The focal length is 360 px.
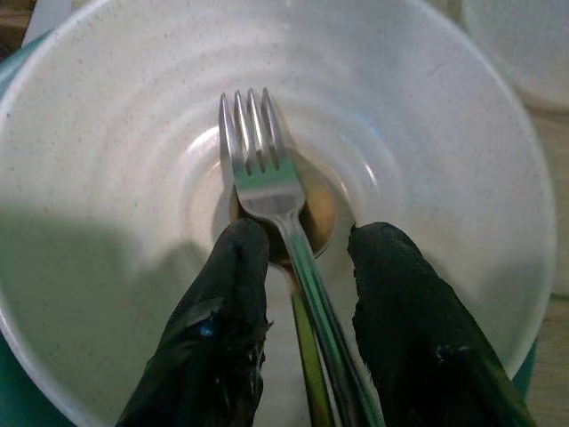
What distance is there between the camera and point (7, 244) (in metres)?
0.09

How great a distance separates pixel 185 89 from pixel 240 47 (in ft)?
0.09

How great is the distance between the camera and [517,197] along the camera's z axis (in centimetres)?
10.9

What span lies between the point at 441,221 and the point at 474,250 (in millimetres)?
15

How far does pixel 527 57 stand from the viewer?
168 millimetres

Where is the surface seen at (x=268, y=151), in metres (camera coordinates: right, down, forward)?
(-0.006, -0.023, 0.141)

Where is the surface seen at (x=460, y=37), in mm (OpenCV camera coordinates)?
(58, -56, 116)

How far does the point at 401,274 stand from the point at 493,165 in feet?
0.21

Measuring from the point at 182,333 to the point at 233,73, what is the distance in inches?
4.10

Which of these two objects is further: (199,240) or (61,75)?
(199,240)

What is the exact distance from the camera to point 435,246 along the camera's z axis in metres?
0.13

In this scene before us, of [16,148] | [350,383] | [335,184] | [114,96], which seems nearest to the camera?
[350,383]

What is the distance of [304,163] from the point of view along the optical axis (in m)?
0.14

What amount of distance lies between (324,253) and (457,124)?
0.07 m

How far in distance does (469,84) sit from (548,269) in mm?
62

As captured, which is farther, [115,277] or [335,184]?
[335,184]

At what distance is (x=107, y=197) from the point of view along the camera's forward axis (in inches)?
4.77

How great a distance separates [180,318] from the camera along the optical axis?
6.9 centimetres

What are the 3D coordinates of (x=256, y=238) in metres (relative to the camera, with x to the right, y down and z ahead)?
(-0.007, 0.008, 0.096)

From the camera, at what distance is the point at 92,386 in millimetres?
88

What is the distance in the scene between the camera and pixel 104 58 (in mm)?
114

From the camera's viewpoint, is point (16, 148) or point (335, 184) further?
point (335, 184)

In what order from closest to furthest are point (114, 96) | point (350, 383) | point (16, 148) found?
1. point (350, 383)
2. point (16, 148)
3. point (114, 96)
